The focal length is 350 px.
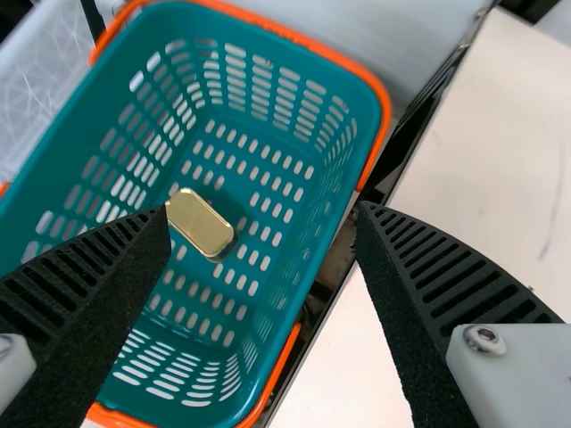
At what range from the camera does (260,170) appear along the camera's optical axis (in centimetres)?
50.6

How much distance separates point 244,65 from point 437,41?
0.804 ft

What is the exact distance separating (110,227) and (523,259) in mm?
294

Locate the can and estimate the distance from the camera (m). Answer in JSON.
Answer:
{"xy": [201, 223], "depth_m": 0.436}

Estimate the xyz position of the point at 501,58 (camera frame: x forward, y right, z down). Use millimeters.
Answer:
(307, 193, -134)

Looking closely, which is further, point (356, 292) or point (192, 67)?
point (192, 67)

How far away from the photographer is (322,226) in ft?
1.01

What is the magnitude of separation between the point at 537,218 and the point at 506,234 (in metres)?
0.03

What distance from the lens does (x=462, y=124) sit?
0.956 feet

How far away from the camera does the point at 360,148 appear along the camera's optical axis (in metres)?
0.31

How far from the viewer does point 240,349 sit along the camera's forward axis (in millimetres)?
403

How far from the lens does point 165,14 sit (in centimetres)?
33.5

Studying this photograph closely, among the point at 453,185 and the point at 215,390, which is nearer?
the point at 453,185

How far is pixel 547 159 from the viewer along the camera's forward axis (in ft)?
0.95

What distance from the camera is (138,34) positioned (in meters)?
0.33

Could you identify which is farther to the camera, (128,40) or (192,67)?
(192,67)

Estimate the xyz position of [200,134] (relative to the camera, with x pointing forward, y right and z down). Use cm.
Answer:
(50.6, -12.4, -10.8)

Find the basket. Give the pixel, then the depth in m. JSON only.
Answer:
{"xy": [161, 23], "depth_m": 0.340}
